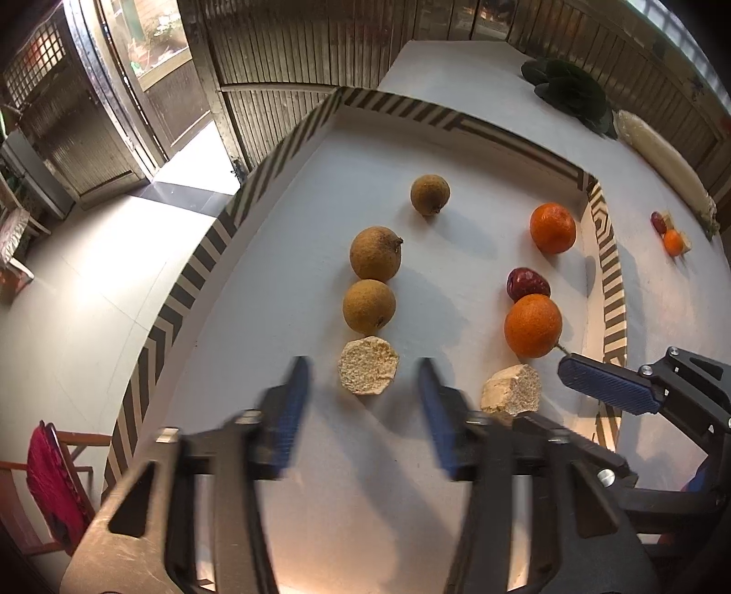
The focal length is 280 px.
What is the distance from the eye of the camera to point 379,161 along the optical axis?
0.19 m

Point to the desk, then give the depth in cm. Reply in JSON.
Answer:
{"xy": [457, 69], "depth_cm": 28.3}

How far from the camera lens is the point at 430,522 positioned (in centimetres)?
10.2

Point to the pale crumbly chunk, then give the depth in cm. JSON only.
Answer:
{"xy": [368, 366], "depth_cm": 11.9}

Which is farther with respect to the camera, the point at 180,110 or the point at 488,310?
the point at 180,110

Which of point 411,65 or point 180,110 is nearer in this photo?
point 411,65

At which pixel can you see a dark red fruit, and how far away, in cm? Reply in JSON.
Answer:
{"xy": [528, 283], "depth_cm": 13.3}

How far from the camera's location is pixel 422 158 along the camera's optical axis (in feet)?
0.62

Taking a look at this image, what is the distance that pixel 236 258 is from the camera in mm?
149

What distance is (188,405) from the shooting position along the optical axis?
0.12m

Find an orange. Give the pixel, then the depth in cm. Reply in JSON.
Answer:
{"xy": [532, 325], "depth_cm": 11.3}

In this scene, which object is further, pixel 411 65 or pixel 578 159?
pixel 411 65

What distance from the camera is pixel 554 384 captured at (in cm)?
12.9

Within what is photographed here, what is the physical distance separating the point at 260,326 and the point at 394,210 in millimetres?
105

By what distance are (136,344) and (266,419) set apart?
4.062 ft

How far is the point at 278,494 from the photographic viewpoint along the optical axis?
0.351 ft

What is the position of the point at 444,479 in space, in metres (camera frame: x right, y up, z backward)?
(0.040, -0.087, -0.112)

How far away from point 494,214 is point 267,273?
0.15 metres

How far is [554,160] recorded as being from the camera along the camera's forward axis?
0.16 metres

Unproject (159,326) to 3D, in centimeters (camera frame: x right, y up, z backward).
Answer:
(-9.2, -1.3, -10.3)

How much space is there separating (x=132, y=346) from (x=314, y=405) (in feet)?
4.04
